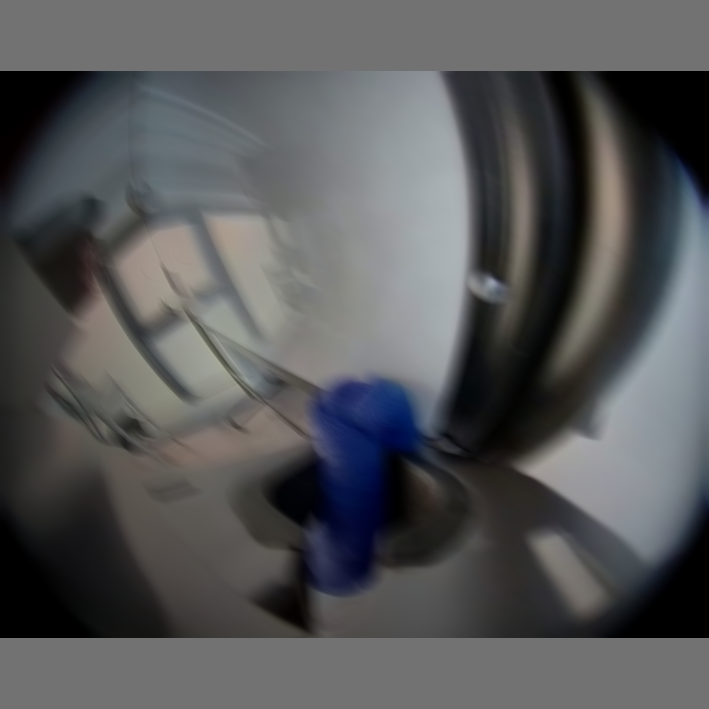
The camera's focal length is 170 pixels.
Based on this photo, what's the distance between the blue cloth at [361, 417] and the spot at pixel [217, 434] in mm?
1762
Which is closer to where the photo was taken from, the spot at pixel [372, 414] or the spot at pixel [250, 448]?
spot at pixel [372, 414]
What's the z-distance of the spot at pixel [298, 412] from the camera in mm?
1206
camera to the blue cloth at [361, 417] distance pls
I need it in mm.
78
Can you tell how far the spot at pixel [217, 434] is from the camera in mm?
1148
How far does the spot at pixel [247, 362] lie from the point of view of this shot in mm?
1277
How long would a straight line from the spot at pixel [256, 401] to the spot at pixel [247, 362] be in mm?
337
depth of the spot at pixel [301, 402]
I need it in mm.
1262
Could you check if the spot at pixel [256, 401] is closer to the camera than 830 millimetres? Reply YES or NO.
NO
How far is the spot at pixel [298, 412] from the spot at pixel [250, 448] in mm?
479
